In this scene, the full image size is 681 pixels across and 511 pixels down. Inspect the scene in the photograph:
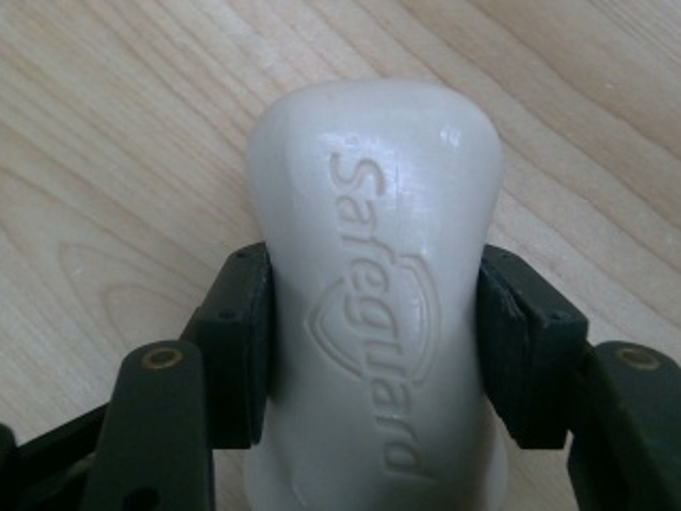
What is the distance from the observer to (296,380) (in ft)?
0.231

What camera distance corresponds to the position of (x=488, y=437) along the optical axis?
0.249 ft

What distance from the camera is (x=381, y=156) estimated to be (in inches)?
2.72

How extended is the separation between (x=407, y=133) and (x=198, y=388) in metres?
0.047

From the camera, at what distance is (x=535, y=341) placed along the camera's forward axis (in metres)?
0.067

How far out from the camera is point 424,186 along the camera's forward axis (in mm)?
70

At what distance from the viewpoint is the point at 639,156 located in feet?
0.366

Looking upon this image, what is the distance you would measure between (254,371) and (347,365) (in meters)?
0.014

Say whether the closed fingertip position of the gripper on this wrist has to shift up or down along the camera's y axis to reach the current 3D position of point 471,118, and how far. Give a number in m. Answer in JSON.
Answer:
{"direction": "up", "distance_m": 0.029}

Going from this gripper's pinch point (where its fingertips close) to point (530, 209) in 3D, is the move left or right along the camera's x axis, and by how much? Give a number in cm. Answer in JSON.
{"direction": "right", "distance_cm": 3.8}

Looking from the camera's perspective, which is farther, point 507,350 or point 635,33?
point 635,33

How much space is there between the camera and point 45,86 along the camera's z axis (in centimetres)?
11.1

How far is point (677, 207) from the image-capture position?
0.364ft

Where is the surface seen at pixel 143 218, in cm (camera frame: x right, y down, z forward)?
(-4.7, -0.9, 11.0)

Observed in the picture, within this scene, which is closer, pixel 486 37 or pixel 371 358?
pixel 371 358

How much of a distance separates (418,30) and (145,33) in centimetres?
6.7

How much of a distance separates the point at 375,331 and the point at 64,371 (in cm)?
8.4

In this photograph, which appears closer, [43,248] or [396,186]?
[396,186]

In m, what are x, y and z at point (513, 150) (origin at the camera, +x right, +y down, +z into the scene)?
(0.042, -0.025, 0.111)

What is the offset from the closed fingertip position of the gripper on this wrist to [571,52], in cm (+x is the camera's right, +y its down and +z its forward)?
(4.9, -5.6, 0.0)

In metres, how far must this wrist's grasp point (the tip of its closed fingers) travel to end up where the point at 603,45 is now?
0.081

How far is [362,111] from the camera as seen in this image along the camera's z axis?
0.232ft

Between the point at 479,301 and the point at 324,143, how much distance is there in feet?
0.125

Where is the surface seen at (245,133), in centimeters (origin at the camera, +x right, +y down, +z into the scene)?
(-2.3, -3.0, 11.1)
